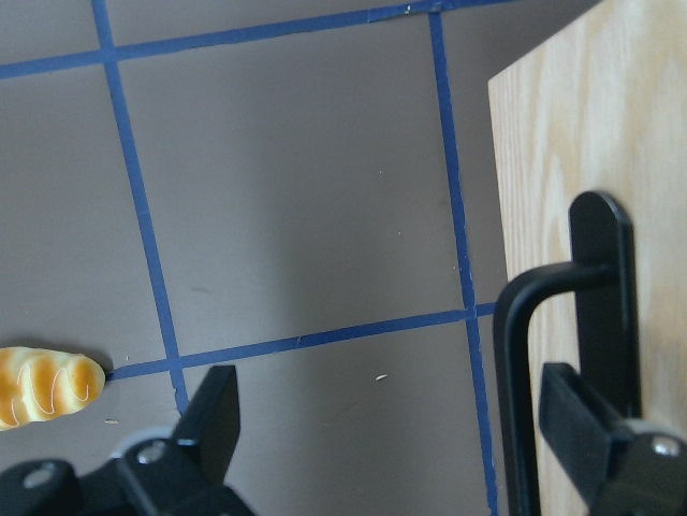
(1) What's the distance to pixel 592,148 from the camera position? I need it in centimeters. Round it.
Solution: I'd estimate 18 centimeters.
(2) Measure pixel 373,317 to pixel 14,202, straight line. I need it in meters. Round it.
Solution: Just about 0.29 meters.
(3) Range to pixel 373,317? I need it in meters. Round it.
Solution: Its depth is about 0.40 meters.
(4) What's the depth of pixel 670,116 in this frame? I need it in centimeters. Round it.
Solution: Close to 14 centimeters.
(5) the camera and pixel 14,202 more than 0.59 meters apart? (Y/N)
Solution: N
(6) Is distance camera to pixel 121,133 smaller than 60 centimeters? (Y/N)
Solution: Y
